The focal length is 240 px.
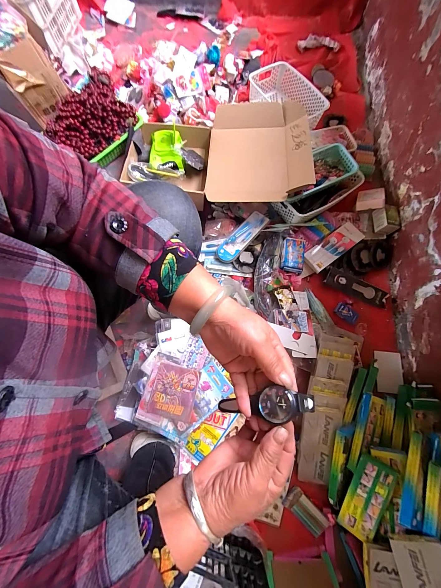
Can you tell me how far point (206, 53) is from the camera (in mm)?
1058

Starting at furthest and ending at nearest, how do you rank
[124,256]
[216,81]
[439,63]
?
[216,81] > [439,63] > [124,256]

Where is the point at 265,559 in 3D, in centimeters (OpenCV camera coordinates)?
(10.4, 60.8, 55.9)

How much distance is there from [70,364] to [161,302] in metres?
0.110

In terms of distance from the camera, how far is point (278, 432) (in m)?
0.239

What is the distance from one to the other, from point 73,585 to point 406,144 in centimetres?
116.4

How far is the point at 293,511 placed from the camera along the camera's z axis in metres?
0.641

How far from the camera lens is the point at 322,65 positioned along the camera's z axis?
106.4 centimetres

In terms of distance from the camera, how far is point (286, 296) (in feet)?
2.482

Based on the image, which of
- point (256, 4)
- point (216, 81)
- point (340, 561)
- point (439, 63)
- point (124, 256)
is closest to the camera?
point (124, 256)

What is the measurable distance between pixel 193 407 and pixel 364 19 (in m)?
1.673

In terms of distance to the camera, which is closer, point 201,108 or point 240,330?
point 240,330

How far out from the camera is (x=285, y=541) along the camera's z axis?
631 mm

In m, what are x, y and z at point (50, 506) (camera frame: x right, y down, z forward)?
(-0.150, 0.188, 0.216)

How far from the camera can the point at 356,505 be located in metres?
0.560

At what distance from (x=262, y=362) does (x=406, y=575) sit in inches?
25.15

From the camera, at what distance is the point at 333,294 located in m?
0.783

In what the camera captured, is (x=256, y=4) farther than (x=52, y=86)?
Yes

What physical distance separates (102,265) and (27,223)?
0.084 m

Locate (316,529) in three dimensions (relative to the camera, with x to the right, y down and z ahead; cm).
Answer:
(24.3, 59.9, 62.0)

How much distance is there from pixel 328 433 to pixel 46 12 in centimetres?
192.4

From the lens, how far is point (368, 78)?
3.312ft

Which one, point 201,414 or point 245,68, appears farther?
point 245,68
